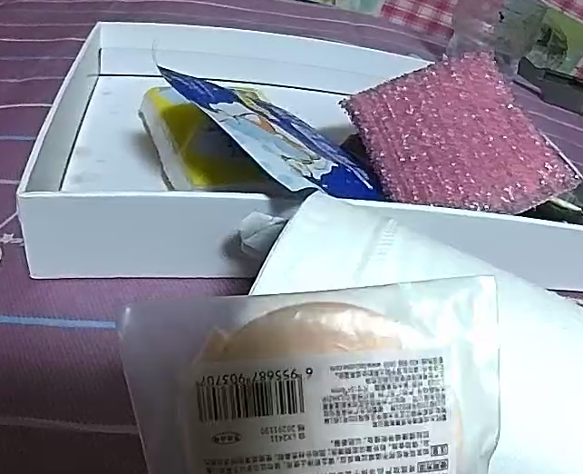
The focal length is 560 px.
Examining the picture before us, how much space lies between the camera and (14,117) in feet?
0.966

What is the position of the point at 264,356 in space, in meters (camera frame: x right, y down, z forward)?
(-0.005, 0.020, 0.094)

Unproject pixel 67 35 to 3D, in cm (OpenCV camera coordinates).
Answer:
(-18.3, -17.2, 41.3)

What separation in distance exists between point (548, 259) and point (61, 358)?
0.206 m

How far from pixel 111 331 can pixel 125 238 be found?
0.033 m

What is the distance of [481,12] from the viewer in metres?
0.449

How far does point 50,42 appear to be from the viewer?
0.398 m

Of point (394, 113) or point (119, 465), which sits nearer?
point (119, 465)

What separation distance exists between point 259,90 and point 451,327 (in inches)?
11.09

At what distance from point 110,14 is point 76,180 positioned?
0.952 ft

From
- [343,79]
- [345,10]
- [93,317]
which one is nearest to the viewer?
[93,317]

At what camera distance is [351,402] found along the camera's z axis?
0.093 meters

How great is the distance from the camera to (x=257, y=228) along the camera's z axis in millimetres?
201

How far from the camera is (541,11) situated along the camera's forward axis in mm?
447

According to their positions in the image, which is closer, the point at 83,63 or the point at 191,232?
the point at 191,232

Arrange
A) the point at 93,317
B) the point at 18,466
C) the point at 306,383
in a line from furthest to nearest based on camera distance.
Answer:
the point at 93,317, the point at 18,466, the point at 306,383

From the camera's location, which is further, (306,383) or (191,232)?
(191,232)

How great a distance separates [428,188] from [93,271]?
0.141 m

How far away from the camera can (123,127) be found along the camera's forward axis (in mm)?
293

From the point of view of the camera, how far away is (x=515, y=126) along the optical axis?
23.9 centimetres

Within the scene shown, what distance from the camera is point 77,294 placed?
195 mm

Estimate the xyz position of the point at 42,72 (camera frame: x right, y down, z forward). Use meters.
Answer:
(-0.172, -0.121, 0.349)

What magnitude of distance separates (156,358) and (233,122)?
0.436ft
